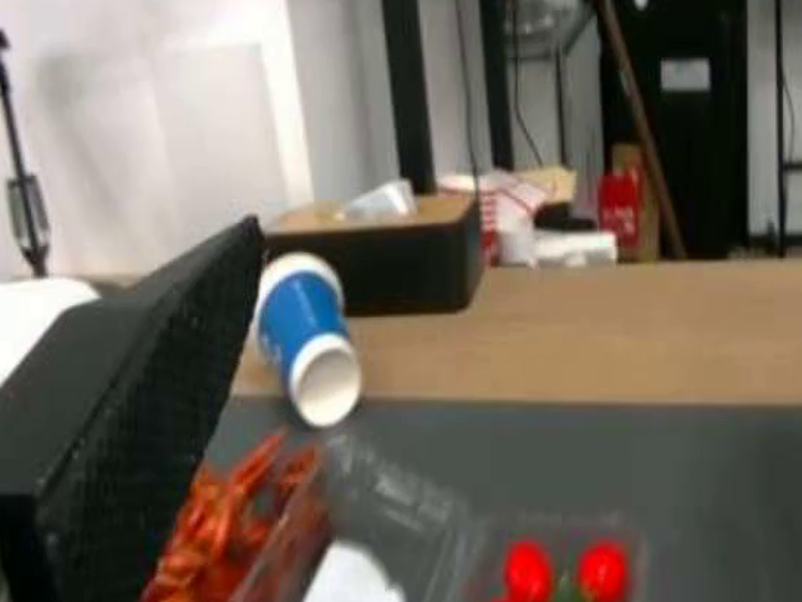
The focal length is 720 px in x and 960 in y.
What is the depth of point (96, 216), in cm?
96.3
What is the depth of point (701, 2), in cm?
256.7
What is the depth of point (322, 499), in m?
0.435
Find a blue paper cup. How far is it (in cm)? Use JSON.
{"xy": [301, 331], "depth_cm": 61.2}
